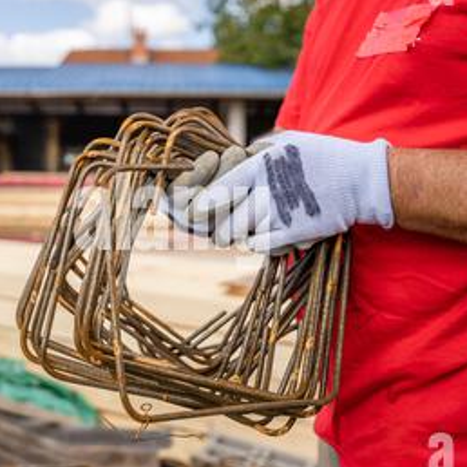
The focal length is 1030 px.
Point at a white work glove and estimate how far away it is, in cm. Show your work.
Position in the image: (297, 192)
Edges: (192, 216), (388, 172)
Span in pixels = √((388 − 192)² + (216 − 172)²) = 201 px
Real span ≈ 18.0 cm
Depth = focal length × real span ÷ span in pixels = 1030 × 18.0 ÷ 201 = 92.2 cm
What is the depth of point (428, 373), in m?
0.951
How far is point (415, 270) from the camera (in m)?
0.955
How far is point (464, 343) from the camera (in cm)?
93.9
